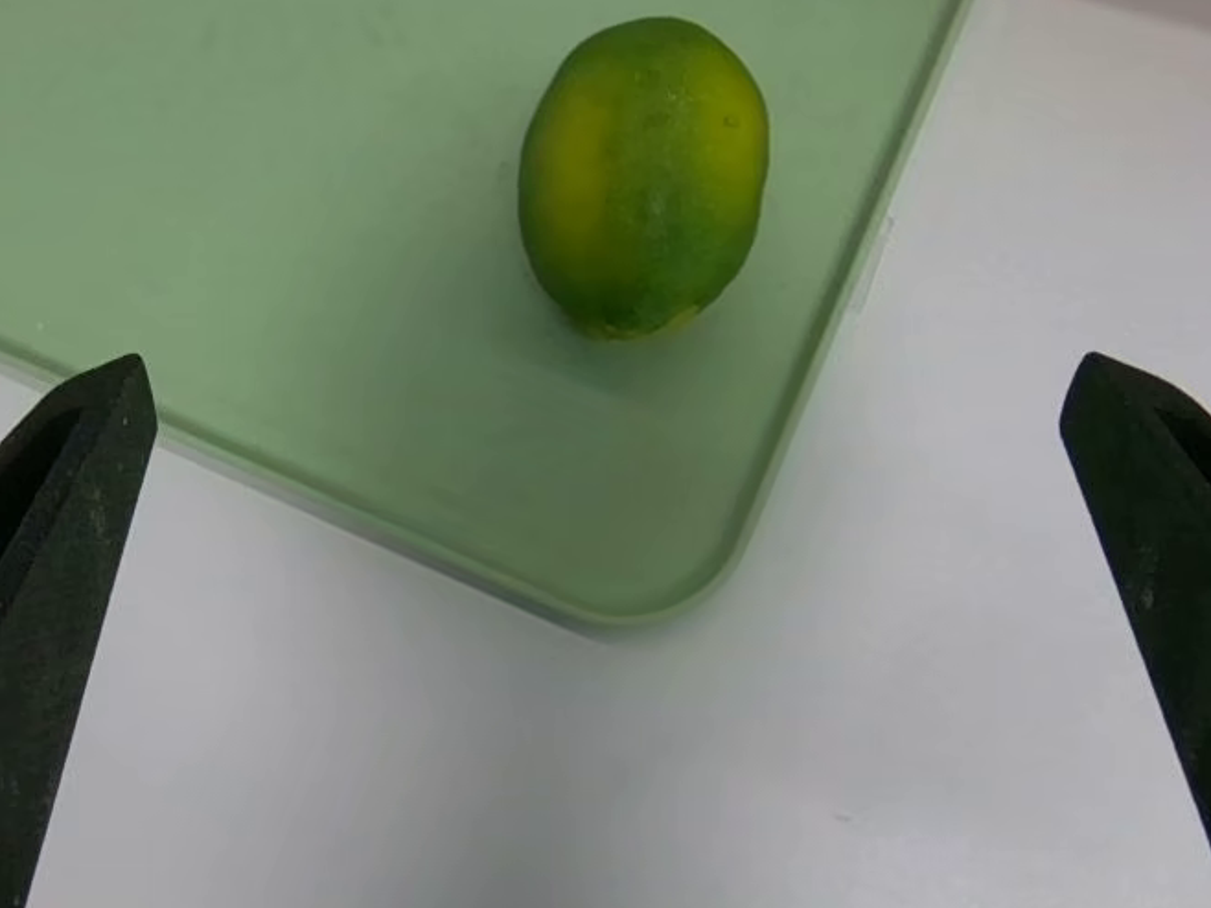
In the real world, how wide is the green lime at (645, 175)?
Best guess: 6 centimetres.

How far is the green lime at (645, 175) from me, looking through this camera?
I'd estimate 28 centimetres.

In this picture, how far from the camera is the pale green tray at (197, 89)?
Looks like 38 centimetres.

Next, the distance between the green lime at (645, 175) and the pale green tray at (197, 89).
That's roughly 17 centimetres.

